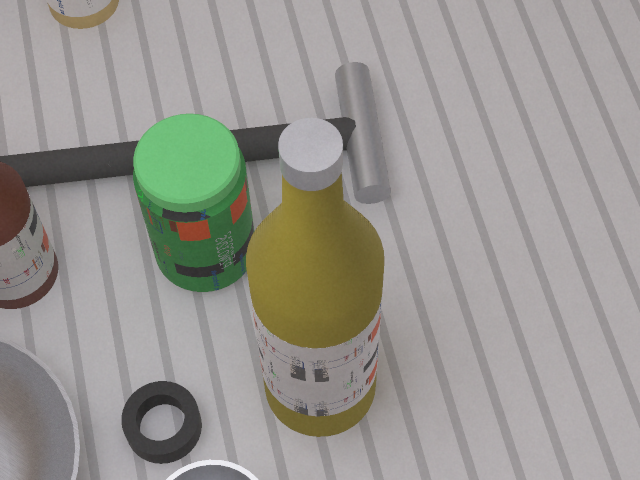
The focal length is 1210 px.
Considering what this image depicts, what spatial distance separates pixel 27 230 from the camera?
79.3 centimetres

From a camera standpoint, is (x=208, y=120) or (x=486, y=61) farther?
(x=486, y=61)

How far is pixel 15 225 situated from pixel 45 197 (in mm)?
126

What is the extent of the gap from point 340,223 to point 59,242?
1.103 feet

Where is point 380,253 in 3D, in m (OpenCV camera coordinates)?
(0.033, 0.007, 0.658)

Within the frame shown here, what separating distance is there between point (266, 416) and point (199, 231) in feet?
0.449

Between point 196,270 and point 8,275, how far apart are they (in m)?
0.126

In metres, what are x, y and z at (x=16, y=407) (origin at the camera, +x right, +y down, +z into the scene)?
(-0.203, 0.112, 0.810)

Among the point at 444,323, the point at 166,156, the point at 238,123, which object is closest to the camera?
the point at 166,156

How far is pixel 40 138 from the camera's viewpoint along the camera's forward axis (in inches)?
36.40

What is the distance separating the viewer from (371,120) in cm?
89.8

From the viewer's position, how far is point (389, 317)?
0.849 metres

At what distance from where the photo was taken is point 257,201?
895mm

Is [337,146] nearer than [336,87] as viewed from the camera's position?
Yes

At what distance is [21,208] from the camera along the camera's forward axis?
776 mm

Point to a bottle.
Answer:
[316, 290]

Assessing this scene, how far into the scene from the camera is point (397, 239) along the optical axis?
0.878 metres

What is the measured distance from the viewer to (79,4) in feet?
3.108
